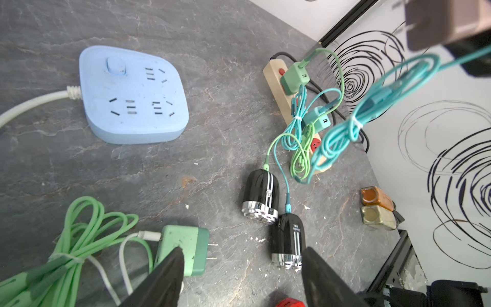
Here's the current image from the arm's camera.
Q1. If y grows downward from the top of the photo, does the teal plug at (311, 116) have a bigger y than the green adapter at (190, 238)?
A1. No.

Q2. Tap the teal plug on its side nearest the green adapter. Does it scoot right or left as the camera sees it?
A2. Right.

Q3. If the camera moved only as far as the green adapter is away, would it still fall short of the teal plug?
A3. Yes.

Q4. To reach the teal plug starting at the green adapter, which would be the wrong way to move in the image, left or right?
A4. Left.

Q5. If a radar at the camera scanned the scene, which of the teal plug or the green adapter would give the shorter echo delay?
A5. The green adapter.

